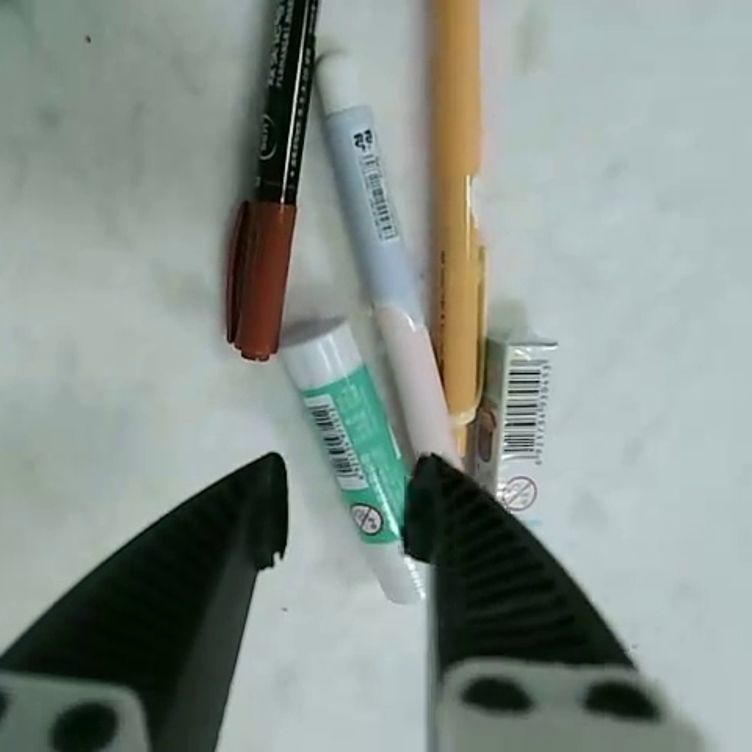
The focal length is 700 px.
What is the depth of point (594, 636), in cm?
8.7
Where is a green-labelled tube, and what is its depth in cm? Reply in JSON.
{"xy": [343, 447], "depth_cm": 18.8}
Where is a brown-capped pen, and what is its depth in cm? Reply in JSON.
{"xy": [274, 157], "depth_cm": 17.6}
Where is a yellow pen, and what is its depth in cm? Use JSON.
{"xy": [459, 188], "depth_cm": 19.0}
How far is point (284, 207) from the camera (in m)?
0.178
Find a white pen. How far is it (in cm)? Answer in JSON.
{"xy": [375, 235], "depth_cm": 18.7}
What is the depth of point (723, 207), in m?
0.208
